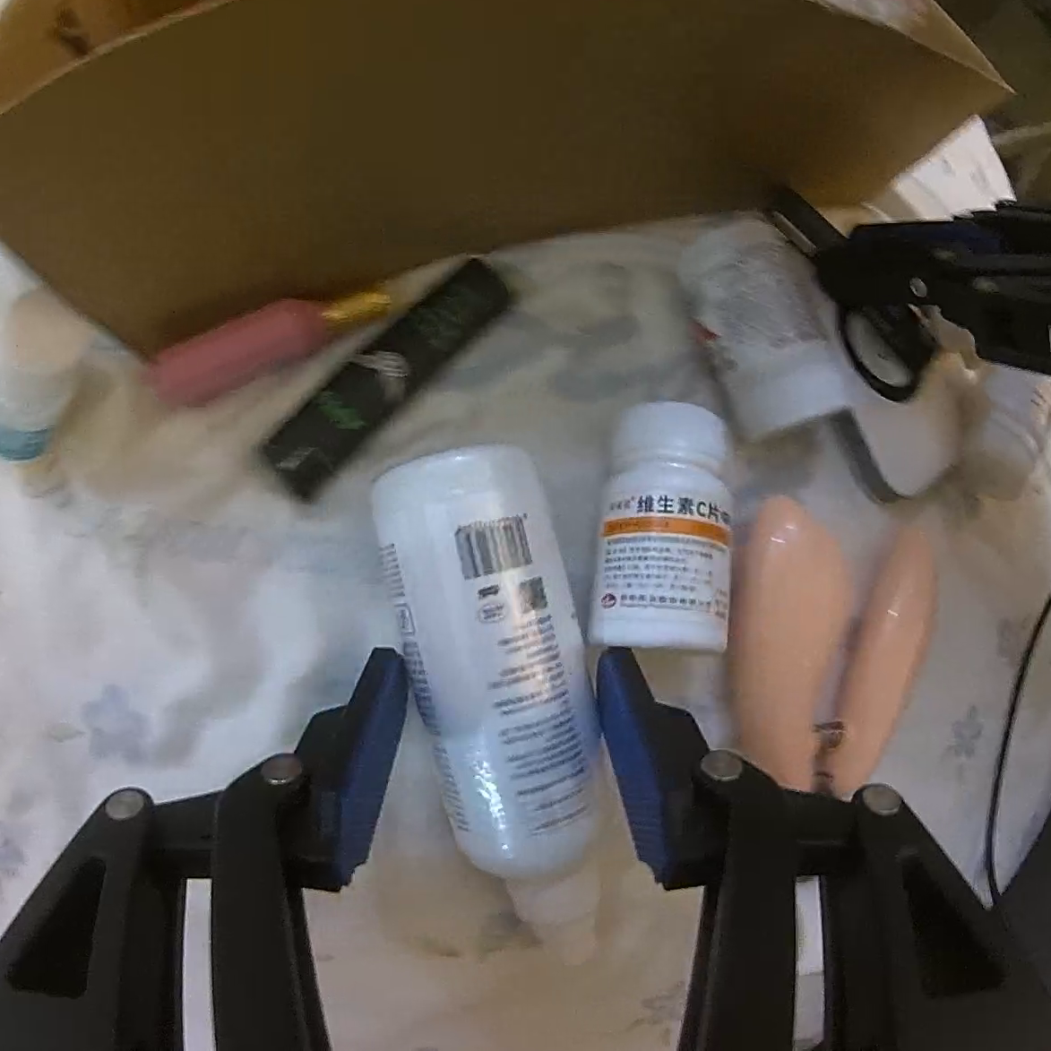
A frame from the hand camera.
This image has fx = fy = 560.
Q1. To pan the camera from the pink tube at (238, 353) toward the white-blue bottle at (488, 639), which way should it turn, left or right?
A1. right

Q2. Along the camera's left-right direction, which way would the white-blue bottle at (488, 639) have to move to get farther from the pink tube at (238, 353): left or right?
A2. right

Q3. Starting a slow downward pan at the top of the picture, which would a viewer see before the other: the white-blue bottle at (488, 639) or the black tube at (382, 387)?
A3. the black tube

